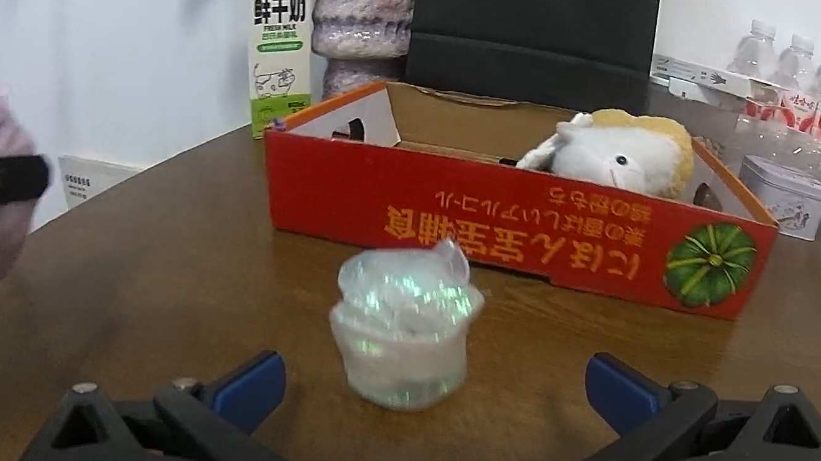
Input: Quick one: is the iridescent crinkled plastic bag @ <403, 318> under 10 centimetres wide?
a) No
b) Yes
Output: b
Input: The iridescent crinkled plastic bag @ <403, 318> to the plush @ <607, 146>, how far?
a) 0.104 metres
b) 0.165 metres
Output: b
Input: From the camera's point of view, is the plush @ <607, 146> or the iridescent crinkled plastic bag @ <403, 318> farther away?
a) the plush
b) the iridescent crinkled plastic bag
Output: a
